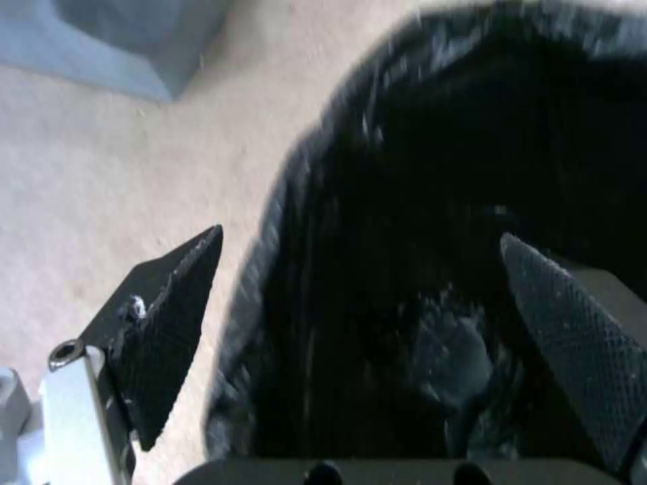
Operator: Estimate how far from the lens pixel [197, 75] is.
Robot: 0.591 m or so.
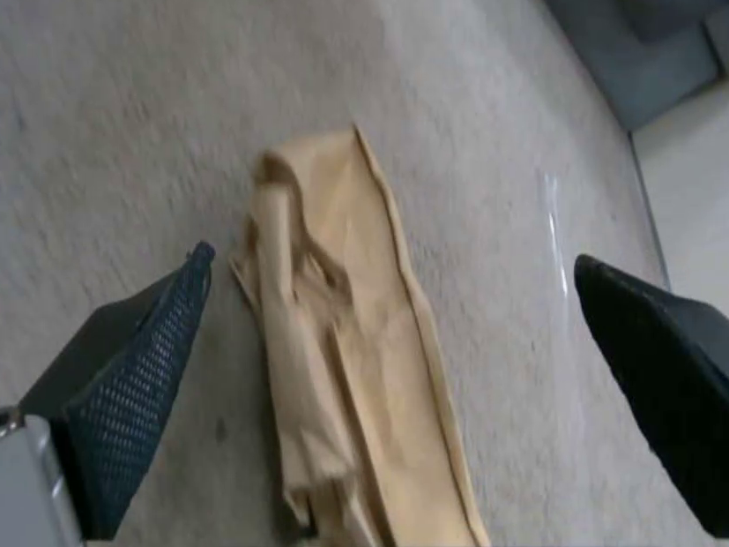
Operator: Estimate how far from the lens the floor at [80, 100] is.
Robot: 0.173 m or so.
